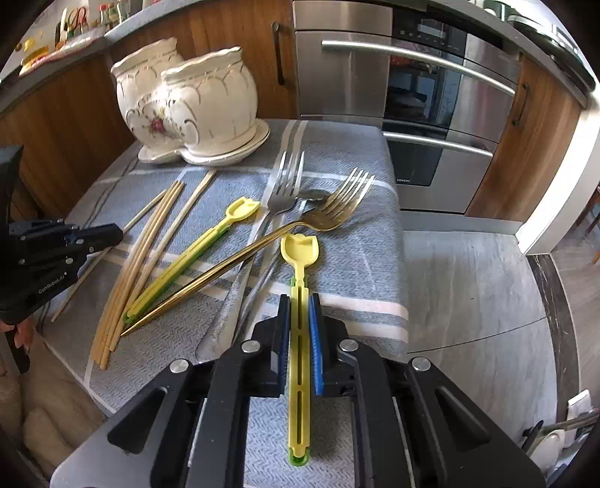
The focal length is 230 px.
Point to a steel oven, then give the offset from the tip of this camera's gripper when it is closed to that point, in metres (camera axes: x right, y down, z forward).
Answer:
[424, 113], offset (0.312, -0.364, 0.308)

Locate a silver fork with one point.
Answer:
(285, 188)

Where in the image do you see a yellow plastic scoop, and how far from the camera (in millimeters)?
(300,250), 152 millimeters

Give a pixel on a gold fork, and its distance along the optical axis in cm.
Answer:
(263,244), 14.7 cm

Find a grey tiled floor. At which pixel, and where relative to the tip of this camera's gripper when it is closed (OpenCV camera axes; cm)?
(469, 300), offset (58.6, 15.0, 48.2)

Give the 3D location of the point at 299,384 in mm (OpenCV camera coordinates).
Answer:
(1, 64, 93)

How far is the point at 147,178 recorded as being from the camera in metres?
0.235

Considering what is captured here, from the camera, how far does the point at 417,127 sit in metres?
0.473

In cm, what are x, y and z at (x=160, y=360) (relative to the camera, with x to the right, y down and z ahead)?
(-8.6, 7.2, 11.3)

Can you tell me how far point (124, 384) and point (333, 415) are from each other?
0.134 metres

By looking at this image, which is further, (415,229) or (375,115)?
(415,229)

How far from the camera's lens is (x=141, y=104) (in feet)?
0.534

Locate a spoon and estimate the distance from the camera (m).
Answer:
[311, 195], 0.188 m

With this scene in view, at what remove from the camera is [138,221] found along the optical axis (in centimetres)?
19.1

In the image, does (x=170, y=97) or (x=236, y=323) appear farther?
(x=170, y=97)

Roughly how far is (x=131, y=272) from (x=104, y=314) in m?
0.044

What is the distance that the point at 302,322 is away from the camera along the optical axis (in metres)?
0.113

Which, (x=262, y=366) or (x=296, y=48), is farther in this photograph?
(x=296, y=48)

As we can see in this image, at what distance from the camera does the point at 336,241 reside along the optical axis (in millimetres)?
159

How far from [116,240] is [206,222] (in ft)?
0.321

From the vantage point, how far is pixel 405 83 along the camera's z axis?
1.259ft

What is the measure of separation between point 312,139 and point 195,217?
6.08 inches

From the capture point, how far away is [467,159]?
50.7 cm
